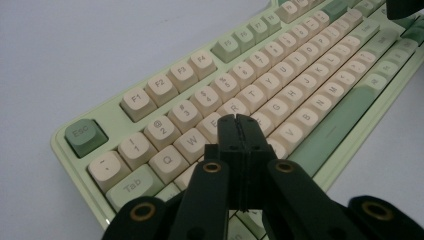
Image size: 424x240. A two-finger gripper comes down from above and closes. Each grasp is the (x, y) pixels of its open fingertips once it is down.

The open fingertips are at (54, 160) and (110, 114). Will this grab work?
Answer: Yes

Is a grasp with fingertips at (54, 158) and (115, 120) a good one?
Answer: Yes

